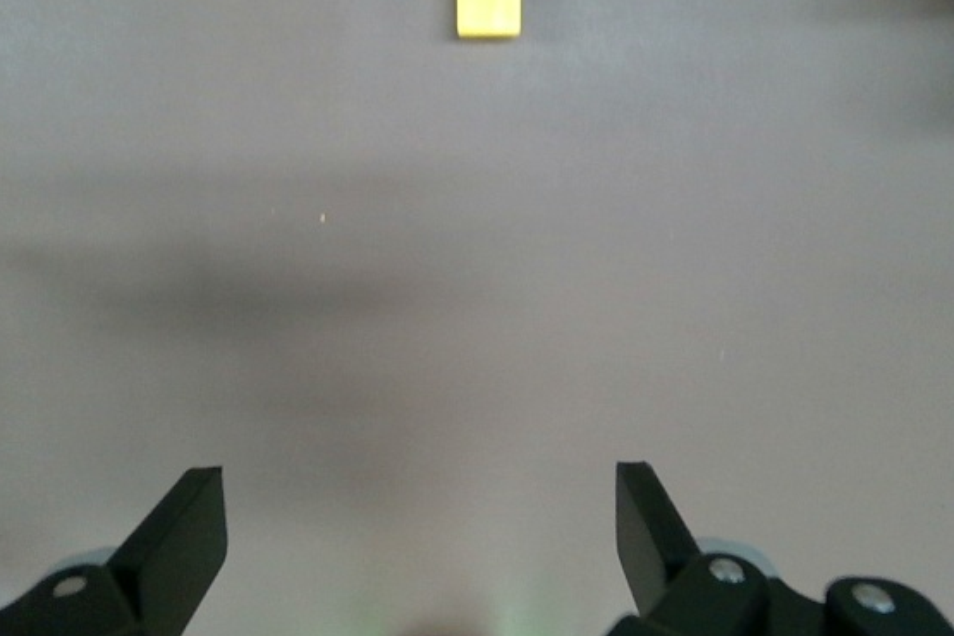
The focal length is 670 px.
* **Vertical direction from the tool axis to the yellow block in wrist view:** Up
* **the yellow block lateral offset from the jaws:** 1.3 inches right
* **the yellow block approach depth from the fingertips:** 14.7 inches
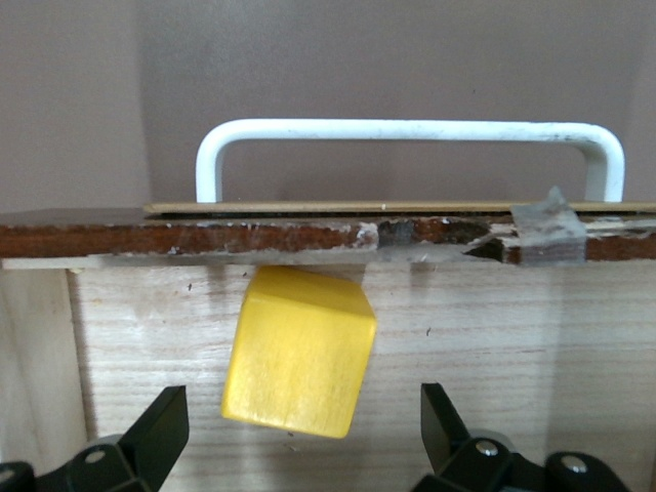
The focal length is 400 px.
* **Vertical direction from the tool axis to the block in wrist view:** Up
